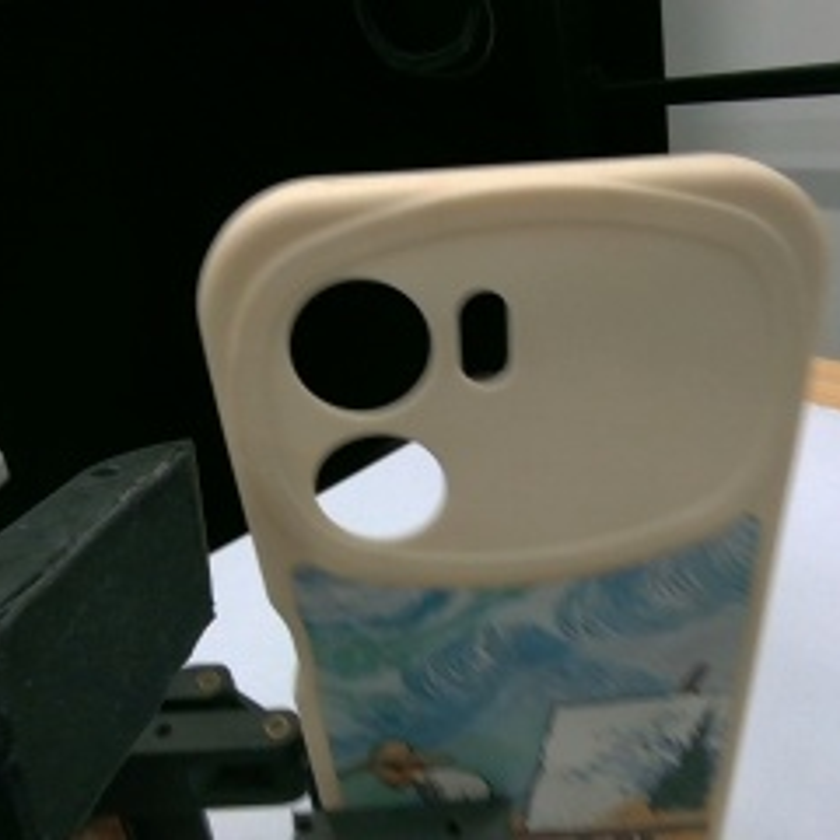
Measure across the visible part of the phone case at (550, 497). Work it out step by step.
Actual span ~ 7.7 cm
Edges: (243, 497), (782, 497)
Apparent span = 782 - 243 = 539 px
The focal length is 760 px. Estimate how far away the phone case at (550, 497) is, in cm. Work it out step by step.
Depth = focal length * actual span / apparent span = 760 * 7.7 / 539 = 10.9 cm
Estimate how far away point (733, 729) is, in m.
0.136
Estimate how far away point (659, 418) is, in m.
0.102
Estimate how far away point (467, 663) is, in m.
0.121
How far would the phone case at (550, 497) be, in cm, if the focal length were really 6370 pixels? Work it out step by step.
Depth = focal length * actual span / apparent span = 6370 * 7.7 / 539 = 91.0 cm
